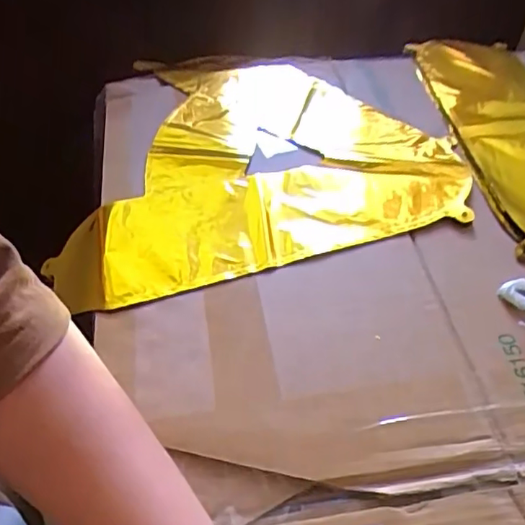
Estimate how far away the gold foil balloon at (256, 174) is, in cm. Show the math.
Endpoints: (40, 270), (467, 163)
Physical size ≈ 43.2 cm
Size in the image = sqrt((467 - 40)^2 + (270 - 163)^2) = 440 px
Focal length ≈ 560 px
Distance = focal length * physical size / size in the image = 560 * 43.2 / 440 = 55.0 cm
